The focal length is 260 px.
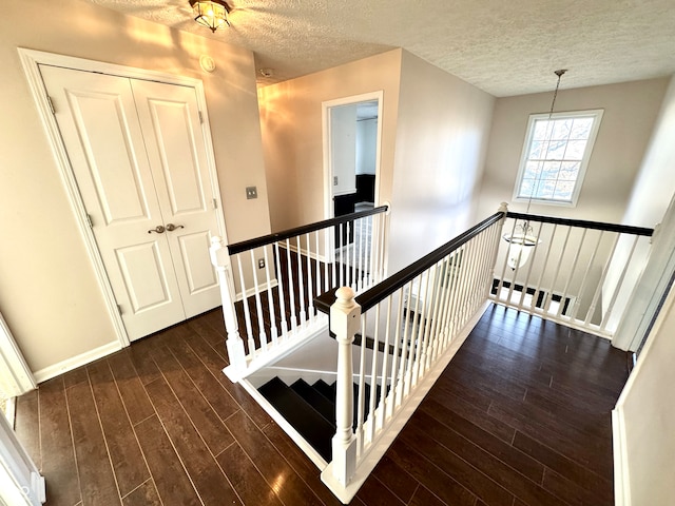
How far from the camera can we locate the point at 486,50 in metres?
2.47

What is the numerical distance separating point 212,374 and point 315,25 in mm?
2740

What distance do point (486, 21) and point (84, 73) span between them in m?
2.84

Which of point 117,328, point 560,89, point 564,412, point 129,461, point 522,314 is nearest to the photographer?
point 129,461

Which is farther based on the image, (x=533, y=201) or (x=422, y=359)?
(x=533, y=201)

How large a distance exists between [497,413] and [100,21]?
3.59 m

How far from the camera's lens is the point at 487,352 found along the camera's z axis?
2.07 metres

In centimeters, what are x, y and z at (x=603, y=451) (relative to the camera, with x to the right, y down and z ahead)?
(141, 106, 139)

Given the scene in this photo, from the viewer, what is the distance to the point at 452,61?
2.77m

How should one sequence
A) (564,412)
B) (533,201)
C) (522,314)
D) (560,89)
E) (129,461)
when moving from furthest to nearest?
1. (533,201)
2. (560,89)
3. (522,314)
4. (564,412)
5. (129,461)

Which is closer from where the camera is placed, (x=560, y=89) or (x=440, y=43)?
(x=440, y=43)

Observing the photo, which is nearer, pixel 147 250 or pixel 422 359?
pixel 422 359

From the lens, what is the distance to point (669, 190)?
7.54ft

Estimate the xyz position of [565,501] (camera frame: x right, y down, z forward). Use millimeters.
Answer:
(1042, 1133, 1192)

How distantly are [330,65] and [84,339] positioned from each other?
3439 mm

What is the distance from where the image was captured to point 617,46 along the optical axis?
2385 mm

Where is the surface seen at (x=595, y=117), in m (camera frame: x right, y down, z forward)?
(3.89, -2.04, 3.94)

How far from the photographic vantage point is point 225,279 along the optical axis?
1.63m

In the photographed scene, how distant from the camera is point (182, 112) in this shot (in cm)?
218

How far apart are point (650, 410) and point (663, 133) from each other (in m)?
3.56

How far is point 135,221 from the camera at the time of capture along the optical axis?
2.09 metres

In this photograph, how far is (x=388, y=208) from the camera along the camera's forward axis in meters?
2.83

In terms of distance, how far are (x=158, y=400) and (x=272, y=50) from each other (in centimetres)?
301
